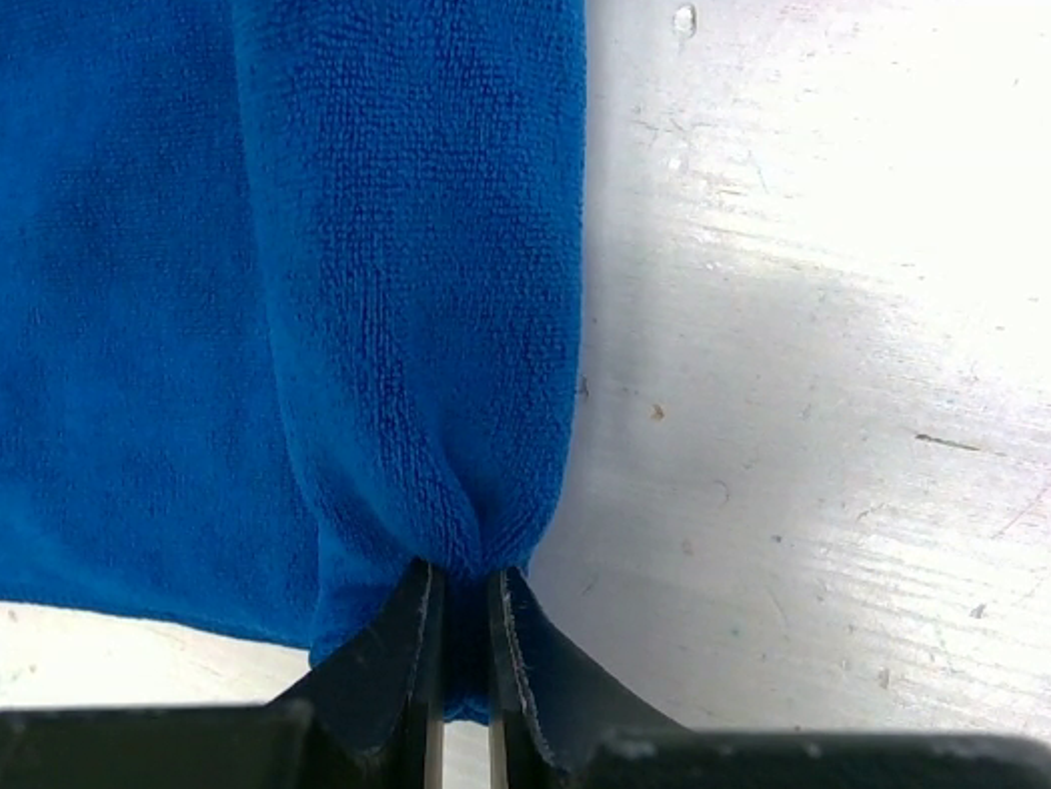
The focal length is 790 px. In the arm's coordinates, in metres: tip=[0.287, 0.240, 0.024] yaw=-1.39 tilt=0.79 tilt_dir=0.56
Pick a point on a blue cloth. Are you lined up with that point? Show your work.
Blue cloth: pixel (199, 275)
Where the gripper would land if lowered vertically: (491, 561)
Offset right in the picture ~ -0.066 m
Offset up in the picture ~ 0.060 m
Picture right, in the arm's axes = (cos(yaw), sin(yaw)) = (cos(-1.39), sin(-1.39)) = (0.180, -0.984)
Picture up, in the arm's axes = (-sin(yaw), cos(yaw)) = (0.984, 0.180)
Move = offset right * picture right + offset up * picture up = -0.066 * (0.180, -0.984) + 0.060 * (0.984, 0.180) = (0.047, 0.076) m
Goal = tip + move = (0.287, 0.240) + (0.047, 0.076) = (0.334, 0.316) m
Distance to move = sqrt(0.047**2 + 0.076**2) = 0.089 m
Lined up (within 0.02 m)? 0.089 >= 0.02, so no
